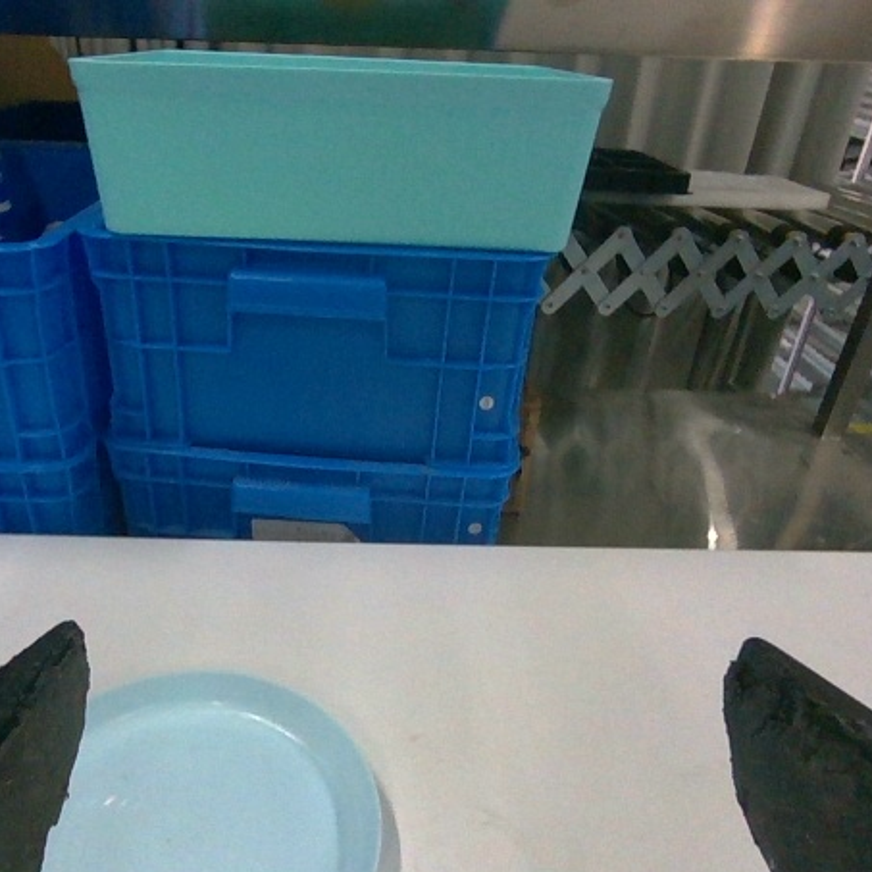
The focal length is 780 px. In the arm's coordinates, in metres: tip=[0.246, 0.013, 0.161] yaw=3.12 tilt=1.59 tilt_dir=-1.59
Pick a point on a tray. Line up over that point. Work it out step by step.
Tray: pixel (216, 807)
Where the gripper would land: below the picture
Error right in the picture ~ -0.063 m
Error up in the picture ~ 0.170 m
Picture right, in the arm's axes = (cos(yaw), sin(yaw)) = (cos(3.12), sin(3.12)) = (-1.000, 0.022)
Picture up, in the arm's axes = (-sin(yaw), cos(yaw)) = (-0.022, -1.000)
Move = error right * picture right + error up * picture up = -0.063 * (-1.000, 0.022) + 0.170 * (-0.022, -1.000) = (0.059, -0.171) m
Goal = tip + move = (0.246, 0.013) + (0.059, -0.171) = (0.305, -0.158) m
Distance to move = sqrt(0.059**2 + (-0.171)**2) = 0.181 m
Lined up before moving (within 0.02 m)? 0.181 >= 0.02, so no
